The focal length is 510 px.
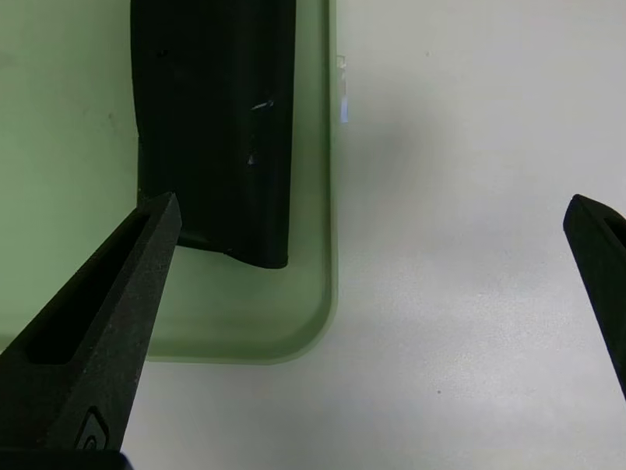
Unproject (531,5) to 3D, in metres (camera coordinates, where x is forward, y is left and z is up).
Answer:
(0.216, -0.095, 0.100)

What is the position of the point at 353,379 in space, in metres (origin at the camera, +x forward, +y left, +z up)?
(0.244, -0.020, -0.070)

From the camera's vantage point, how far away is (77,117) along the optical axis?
0.243 m

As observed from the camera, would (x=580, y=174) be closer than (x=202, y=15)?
No

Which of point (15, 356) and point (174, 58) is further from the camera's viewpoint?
point (174, 58)

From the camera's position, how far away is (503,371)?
0.235m

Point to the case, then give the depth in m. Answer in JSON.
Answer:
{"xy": [214, 107], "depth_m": 0.196}

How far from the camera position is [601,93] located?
216 mm

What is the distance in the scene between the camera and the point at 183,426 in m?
0.258

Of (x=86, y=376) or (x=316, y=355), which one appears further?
(x=316, y=355)

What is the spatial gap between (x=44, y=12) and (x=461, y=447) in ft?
0.939

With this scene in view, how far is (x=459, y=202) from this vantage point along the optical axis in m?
0.229

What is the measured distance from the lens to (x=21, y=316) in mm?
259

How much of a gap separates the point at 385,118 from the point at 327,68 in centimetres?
3.4

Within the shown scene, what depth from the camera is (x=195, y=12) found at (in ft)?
0.633

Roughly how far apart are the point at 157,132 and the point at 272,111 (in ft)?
0.160

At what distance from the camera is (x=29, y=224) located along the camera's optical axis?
0.253m

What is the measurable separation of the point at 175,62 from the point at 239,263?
0.308ft
